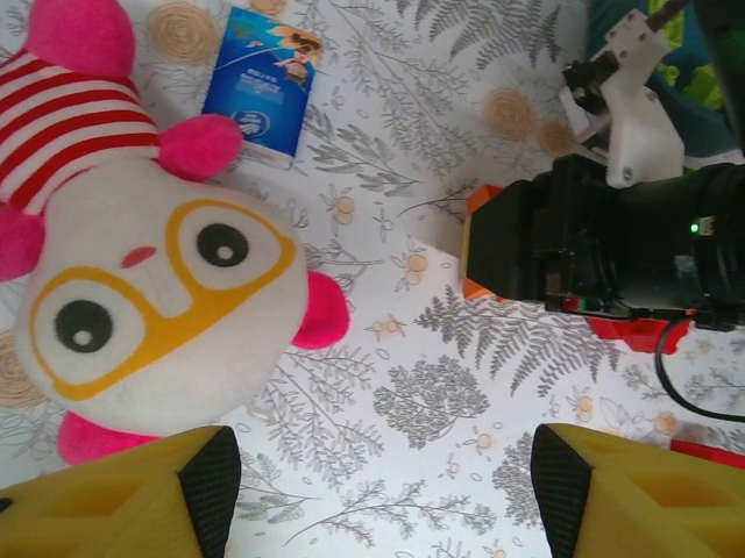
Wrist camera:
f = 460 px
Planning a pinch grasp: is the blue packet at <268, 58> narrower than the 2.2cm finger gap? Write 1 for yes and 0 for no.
0

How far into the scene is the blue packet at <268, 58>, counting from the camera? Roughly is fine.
About 10in from the camera.

